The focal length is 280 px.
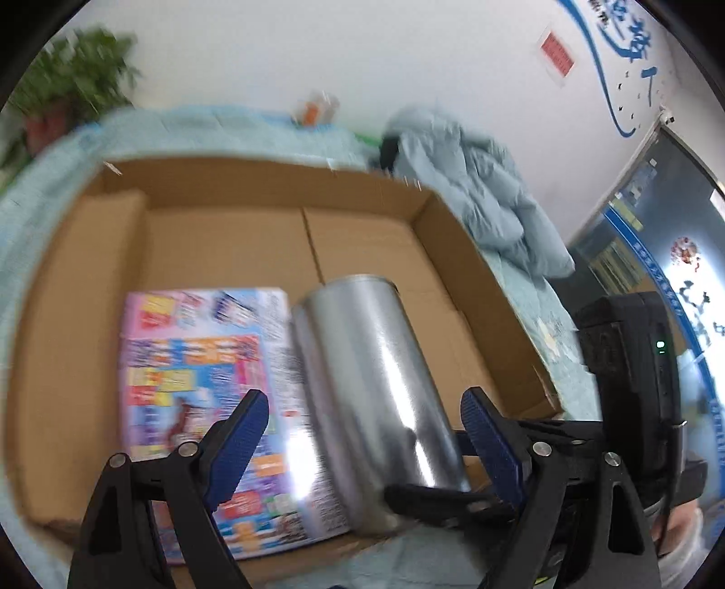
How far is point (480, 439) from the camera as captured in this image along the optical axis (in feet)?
0.296

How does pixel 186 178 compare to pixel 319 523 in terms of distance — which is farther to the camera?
pixel 186 178

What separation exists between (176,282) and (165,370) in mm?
110

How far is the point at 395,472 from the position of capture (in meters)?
0.131

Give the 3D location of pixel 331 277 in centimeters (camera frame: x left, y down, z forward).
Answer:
(3.2, -3.8, 29.2)

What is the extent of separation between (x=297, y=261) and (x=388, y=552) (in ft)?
0.954

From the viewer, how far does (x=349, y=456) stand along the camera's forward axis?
0.143 metres

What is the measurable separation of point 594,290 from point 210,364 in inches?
105.81

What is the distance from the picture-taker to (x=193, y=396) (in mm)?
146

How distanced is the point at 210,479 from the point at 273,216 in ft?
1.029

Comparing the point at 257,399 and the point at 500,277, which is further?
the point at 500,277

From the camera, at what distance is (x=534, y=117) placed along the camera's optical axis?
824 mm

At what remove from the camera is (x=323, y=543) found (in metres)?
0.126

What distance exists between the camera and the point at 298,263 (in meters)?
0.291

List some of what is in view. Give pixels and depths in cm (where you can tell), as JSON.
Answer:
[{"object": "blue-grey jacket", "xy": [476, 181], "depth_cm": 45.5}, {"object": "light blue cover", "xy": [45, 204]}, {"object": "cardboard box", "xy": [226, 181], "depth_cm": 26.1}, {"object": "game box", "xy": [204, 362], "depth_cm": 16.1}, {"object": "small orange can", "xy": [317, 108], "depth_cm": 58.0}]

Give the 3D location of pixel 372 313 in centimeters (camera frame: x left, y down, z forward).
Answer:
(-0.7, 0.0, 17.6)

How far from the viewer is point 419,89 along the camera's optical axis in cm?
66.7

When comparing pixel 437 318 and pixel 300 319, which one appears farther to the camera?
pixel 437 318
